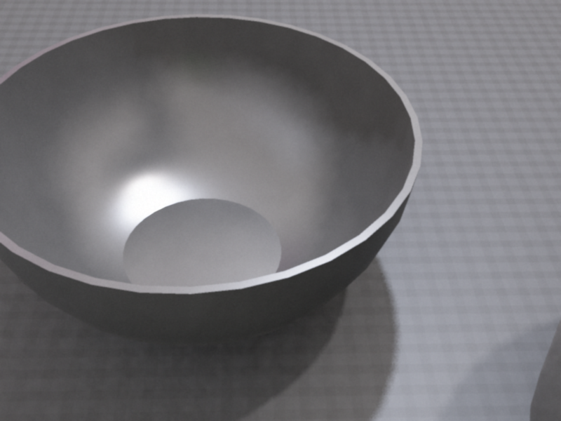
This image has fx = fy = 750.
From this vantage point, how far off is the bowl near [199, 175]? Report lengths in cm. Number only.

39.6

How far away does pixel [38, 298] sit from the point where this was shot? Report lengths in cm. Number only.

34.1

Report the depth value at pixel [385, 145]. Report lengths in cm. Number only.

34.2

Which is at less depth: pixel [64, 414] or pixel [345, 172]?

pixel [64, 414]

